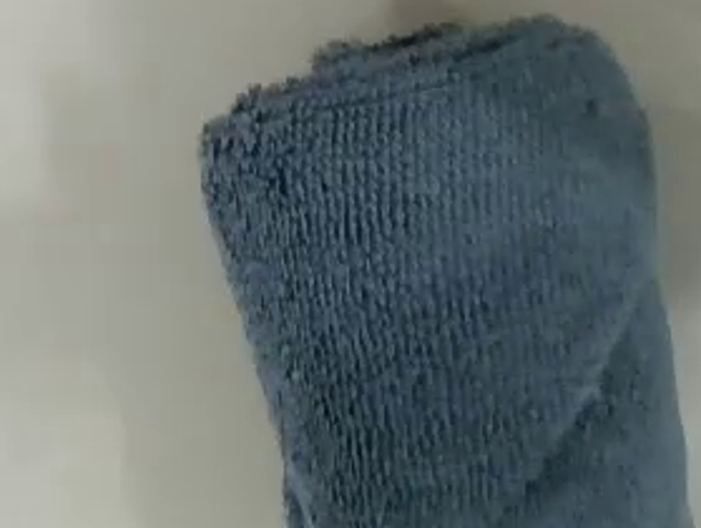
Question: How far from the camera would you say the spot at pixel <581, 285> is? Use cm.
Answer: 14.1

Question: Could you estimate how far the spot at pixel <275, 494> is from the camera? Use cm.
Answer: 22.0

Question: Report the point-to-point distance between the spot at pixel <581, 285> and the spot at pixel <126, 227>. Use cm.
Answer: 11.1

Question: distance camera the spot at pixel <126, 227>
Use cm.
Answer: 20.7

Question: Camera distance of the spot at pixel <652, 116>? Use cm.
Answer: 19.7

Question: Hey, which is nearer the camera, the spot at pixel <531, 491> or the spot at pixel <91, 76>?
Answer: spot at pixel <531, 491>

